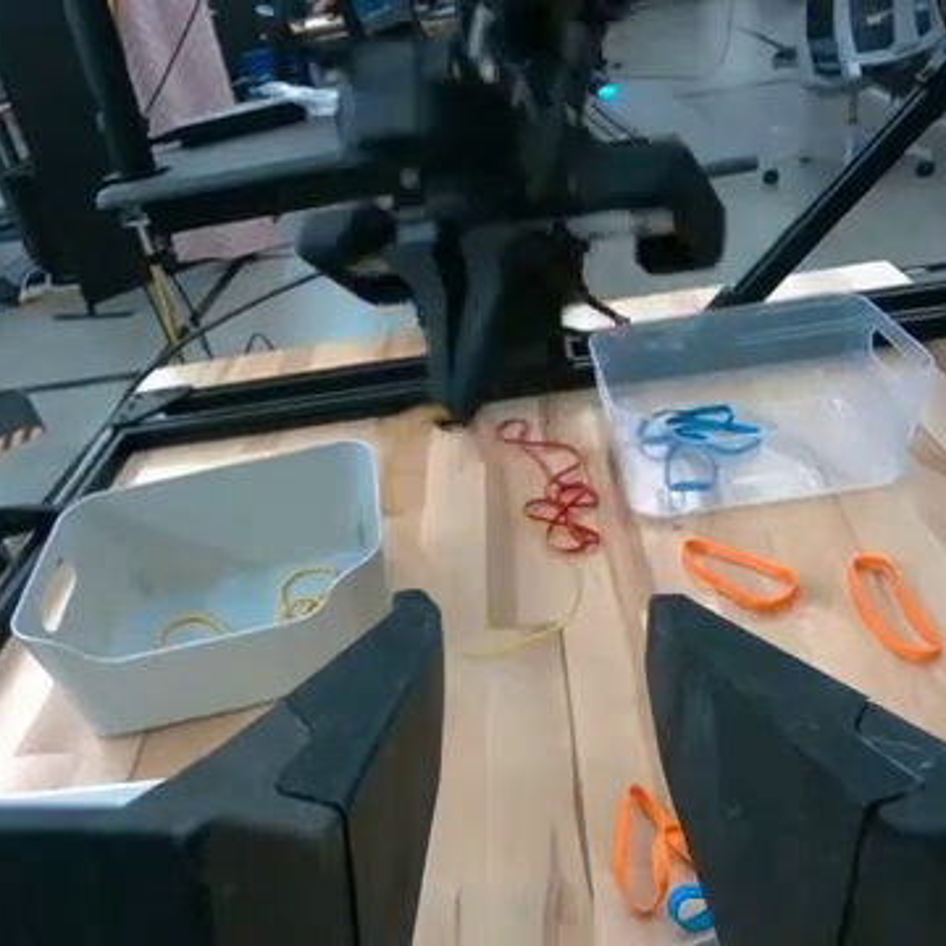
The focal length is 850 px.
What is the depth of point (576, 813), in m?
0.378
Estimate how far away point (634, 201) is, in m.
0.303
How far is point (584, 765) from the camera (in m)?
0.398
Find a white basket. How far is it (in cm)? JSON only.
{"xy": [190, 542], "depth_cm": 55.2}
